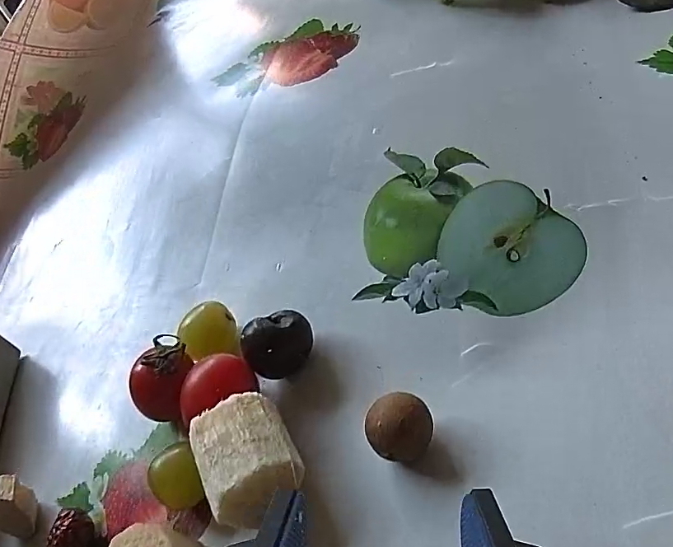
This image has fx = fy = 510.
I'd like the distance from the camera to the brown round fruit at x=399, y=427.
14.6 centimeters
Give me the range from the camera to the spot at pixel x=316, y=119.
26.3 centimeters
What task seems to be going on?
Picking up the small brown ball-like item
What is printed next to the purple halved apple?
The halved apple is pale green; a whole green apple and white blossom are beside it.
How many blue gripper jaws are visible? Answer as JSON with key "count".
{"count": 2}
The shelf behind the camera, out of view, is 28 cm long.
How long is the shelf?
The shelf is 28 cm long.
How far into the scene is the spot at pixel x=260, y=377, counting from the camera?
19.7 centimeters
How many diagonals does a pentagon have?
A pentagon has five diagonals.
